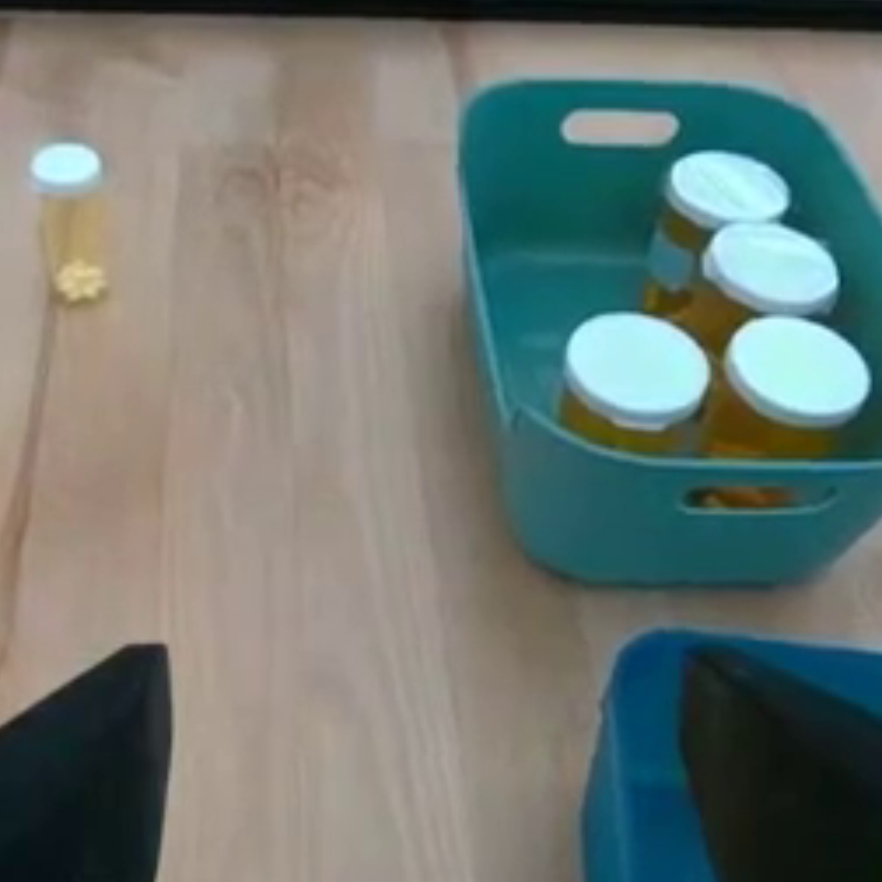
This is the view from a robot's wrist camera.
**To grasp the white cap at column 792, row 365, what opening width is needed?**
Just about 44 mm.

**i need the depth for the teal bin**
I'd estimate 481 mm.

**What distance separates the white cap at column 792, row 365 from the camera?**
The white cap at column 792, row 365 sits about 361 mm away.

